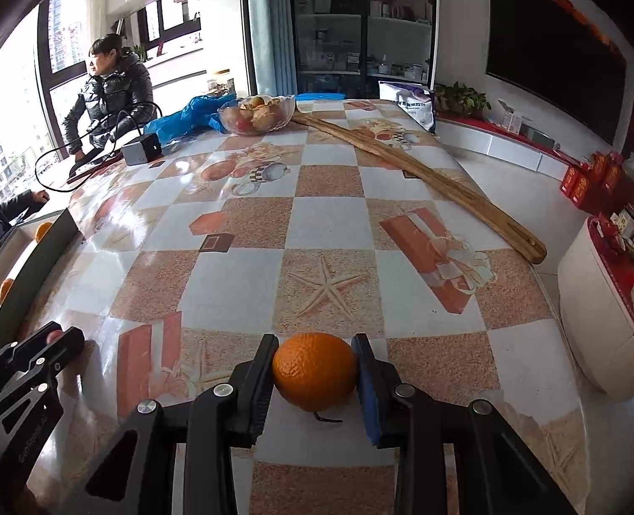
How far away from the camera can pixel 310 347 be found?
9.0 cm

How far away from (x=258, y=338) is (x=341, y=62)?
1.87 meters

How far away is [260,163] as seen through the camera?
276 mm

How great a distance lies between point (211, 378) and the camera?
113 mm

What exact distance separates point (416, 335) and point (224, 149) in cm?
32.6

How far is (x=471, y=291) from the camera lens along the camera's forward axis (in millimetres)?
146

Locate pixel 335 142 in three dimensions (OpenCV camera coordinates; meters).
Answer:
(0.024, -0.152, 0.318)

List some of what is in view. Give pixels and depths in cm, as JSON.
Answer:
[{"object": "orange", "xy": [314, 370], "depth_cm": 8.5}, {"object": "long wooden strip", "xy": [418, 167], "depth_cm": 24.4}]

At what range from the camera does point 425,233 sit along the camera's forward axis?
186 mm

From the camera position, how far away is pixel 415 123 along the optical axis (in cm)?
38.8

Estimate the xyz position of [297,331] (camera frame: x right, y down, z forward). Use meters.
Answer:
(-0.010, 0.039, 0.133)

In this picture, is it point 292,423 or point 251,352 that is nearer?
point 292,423

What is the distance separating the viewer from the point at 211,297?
14.9 cm

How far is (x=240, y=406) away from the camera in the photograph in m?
0.07

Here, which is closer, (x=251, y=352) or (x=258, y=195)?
(x=251, y=352)

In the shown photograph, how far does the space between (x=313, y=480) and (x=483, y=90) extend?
232.0 centimetres

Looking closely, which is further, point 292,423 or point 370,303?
point 370,303

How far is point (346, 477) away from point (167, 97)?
79.52 inches
